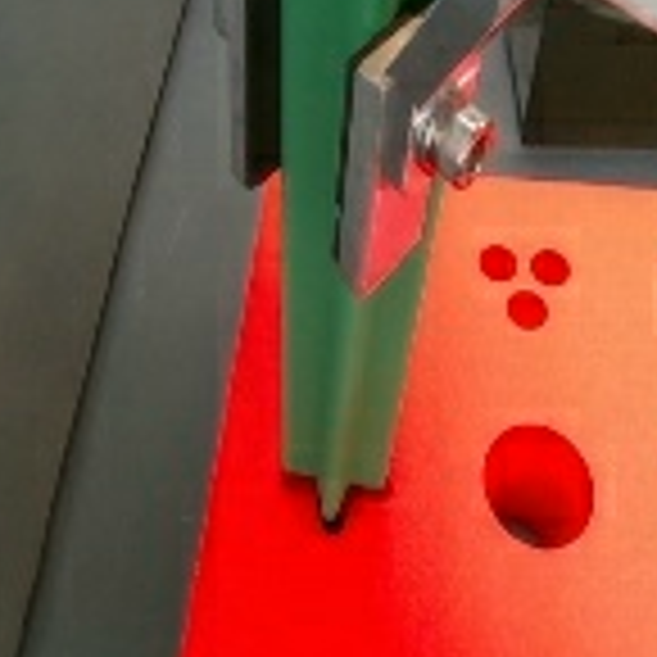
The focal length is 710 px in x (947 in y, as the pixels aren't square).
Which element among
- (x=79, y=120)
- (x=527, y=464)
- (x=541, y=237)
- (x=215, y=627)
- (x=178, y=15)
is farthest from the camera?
(x=178, y=15)

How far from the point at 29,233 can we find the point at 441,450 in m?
0.196

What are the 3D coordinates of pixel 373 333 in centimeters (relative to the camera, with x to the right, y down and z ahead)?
(1.0, 0.1, 16.5)

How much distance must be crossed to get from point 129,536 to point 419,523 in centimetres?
12.3

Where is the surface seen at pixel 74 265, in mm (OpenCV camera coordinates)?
(-120, -22, 326)

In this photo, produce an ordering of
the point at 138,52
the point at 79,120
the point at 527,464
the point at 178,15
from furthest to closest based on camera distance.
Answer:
the point at 178,15 → the point at 138,52 → the point at 79,120 → the point at 527,464

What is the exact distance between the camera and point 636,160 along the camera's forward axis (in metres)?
0.390

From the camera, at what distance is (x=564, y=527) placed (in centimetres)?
25.8

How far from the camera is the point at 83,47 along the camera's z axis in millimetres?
373

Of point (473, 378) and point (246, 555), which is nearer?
point (246, 555)

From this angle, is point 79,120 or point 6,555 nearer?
point 6,555

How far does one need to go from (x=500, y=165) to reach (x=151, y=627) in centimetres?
25.2

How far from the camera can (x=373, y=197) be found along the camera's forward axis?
0.126 m

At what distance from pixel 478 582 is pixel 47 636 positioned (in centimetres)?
16.1

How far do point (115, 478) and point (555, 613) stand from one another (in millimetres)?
178

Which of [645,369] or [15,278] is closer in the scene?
[645,369]

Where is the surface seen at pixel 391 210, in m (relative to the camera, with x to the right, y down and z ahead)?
(0.011, -0.016, 0.131)

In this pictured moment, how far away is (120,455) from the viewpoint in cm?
30.1

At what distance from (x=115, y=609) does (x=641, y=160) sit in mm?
314

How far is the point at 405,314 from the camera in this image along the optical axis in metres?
0.164

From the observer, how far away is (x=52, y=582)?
273 mm

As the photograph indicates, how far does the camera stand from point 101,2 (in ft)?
1.292

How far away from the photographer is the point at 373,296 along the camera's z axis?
0.522 ft
